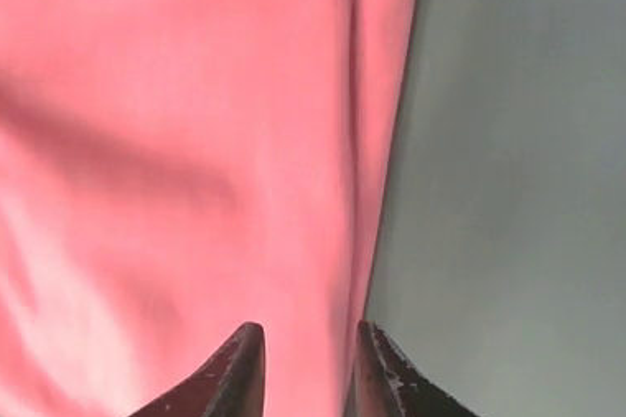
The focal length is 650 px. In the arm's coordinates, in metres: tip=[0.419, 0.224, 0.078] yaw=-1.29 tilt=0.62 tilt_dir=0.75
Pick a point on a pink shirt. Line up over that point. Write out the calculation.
Pink shirt: pixel (94, 126)
Going straight down, the gripper lands at: (367, 254)
Error right in the image: about -0.094 m
Error up in the image: about 0.035 m
Image right, in the arm's axes = (cos(yaw), sin(yaw)) = (cos(-1.29), sin(-1.29)) = (0.277, -0.961)
Image up, in the arm's axes = (-sin(yaw), cos(yaw)) = (0.961, 0.277)
Move = error right * image right + error up * image up = -0.094 * (0.277, -0.961) + 0.035 * (0.961, 0.277) = (0.008, 0.100) m
Target = tip + move = (0.419, 0.224) + (0.008, 0.100) = (0.427, 0.324) m
Distance to move = sqrt(0.008^2 + 0.100^2) = 0.100 m
Lined up to begin with (within 0.02 m)? 0.100 >= 0.02, so no
